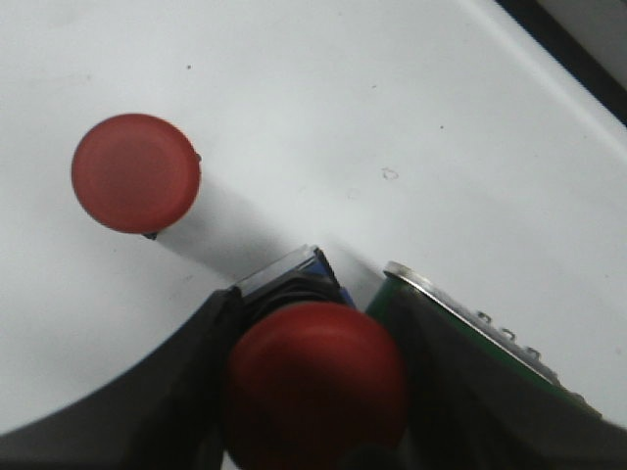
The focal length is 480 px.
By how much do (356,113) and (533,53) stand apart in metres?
0.115

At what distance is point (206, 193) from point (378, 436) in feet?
0.505

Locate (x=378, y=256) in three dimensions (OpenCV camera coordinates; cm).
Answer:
(3.3, 2.2, 25.0)

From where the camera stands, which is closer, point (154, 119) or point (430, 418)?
point (430, 418)

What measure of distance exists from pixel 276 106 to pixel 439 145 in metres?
0.091

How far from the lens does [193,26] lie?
22.7 cm

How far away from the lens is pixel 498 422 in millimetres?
67

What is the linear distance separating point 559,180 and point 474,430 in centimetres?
24.4

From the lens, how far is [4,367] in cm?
20.4

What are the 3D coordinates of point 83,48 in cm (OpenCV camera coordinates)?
(-10.2, -7.3, 21.4)

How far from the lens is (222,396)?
0.332ft

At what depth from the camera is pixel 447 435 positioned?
8.3 cm

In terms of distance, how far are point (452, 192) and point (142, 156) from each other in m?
0.170

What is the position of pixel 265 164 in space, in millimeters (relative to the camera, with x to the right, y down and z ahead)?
(-24, -24, 235)

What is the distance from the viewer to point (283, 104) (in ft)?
0.781

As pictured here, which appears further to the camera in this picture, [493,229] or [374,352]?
[493,229]

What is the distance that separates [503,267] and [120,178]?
0.683 ft

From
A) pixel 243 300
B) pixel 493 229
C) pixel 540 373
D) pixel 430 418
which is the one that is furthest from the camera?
pixel 493 229

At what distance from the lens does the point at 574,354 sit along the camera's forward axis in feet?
0.916

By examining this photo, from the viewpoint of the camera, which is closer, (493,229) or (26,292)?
(26,292)

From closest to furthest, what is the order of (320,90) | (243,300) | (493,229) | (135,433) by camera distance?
(135,433) < (243,300) < (320,90) < (493,229)

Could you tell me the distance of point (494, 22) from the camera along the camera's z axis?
0.889 ft

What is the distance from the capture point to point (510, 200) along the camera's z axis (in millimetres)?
271
